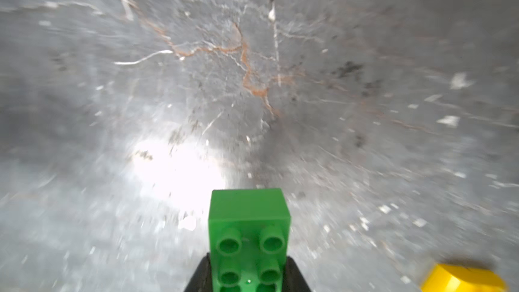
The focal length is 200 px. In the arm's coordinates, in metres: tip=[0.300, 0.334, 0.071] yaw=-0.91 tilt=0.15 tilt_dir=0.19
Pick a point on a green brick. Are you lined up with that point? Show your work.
Green brick: pixel (249, 220)
Where the gripper would land: (250, 267)
Gap right in the image ≈ -0.002 m
Gap up in the image ≈ 0.032 m
Image right, in the arm's axes = (cos(yaw), sin(yaw)) = (cos(-0.91), sin(-0.91)) = (0.614, -0.790)
Image up, in the arm's axes = (-sin(yaw), cos(yaw)) = (0.790, 0.614)
Move = gap right · image right + gap up · image up = -0.002 · (0.614, -0.790) + 0.032 · (0.790, 0.614) = (0.024, 0.021) m
Goal = tip + move = (0.300, 0.334) + (0.024, 0.021) = (0.324, 0.355) m
Distance to move = √(0.024² + 0.021²) = 0.032 m
Lined up (within 0.02 m)? 0.032 ≥ 0.02, so no
